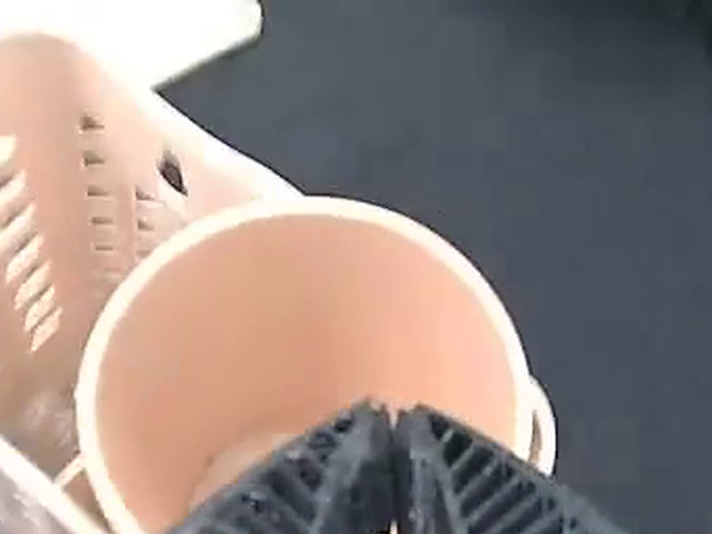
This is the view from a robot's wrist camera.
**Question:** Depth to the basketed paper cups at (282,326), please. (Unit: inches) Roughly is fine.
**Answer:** 9 in

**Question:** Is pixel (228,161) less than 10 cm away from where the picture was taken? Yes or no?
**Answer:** no

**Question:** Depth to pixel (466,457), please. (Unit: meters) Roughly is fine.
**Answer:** 0.11 m

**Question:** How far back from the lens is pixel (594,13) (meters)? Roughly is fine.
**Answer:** 0.45 m

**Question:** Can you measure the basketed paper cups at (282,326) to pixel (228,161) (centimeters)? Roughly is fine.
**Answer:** 4 cm

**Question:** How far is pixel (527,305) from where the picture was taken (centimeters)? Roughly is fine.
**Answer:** 38 cm

